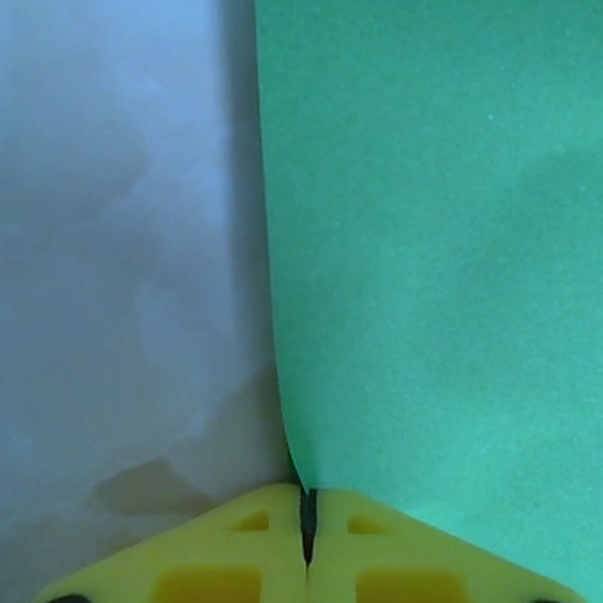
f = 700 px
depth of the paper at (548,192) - 8.9 centimetres
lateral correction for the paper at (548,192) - right
